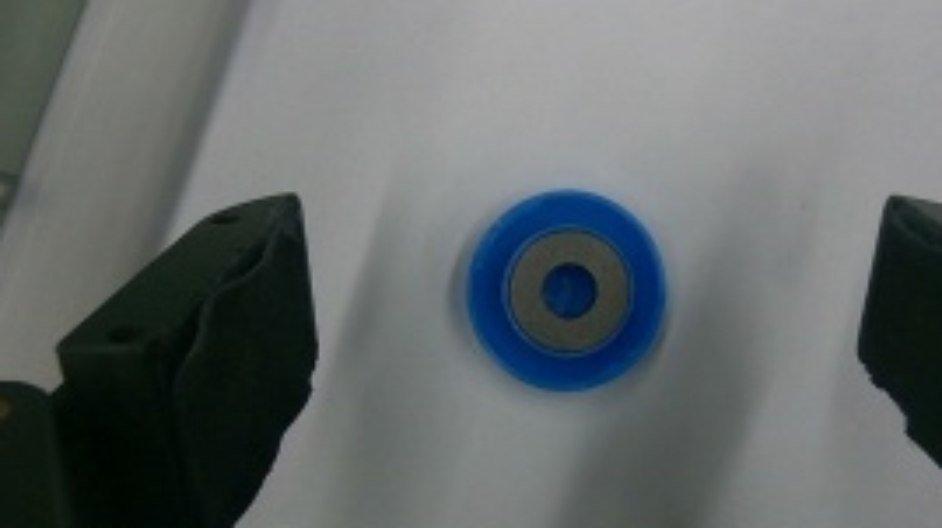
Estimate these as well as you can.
(1) Test: the blue disc width greater than 60 mm?
Solution: no
(2) How far into the scene is the blue disc, counting from the camera, in mm? Just the number.
Solution: 113
